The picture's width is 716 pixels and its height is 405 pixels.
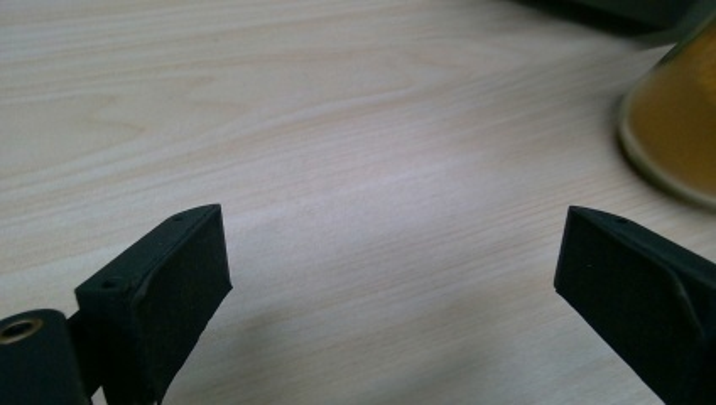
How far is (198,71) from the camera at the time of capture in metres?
0.219

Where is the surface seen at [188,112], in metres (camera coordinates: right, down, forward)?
(-0.094, -0.050, 0.203)

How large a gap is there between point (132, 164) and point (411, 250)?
0.475ft

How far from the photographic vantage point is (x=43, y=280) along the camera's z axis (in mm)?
151

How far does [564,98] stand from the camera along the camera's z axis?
23.5 centimetres

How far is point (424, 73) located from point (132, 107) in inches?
6.85

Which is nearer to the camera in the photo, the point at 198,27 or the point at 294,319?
the point at 294,319

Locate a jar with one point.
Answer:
[676, 127]

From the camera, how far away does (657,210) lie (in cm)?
19.4

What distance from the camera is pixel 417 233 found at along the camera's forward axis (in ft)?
0.582

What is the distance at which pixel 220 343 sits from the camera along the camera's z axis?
0.145 m

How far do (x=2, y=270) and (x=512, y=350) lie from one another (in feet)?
0.707

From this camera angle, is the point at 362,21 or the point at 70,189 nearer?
the point at 70,189

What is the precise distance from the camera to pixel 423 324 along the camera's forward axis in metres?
0.156

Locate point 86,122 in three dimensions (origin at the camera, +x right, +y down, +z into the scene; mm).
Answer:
(-145, -43, 194)

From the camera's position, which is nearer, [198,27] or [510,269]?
[510,269]

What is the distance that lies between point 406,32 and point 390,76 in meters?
0.048

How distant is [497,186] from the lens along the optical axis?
195mm
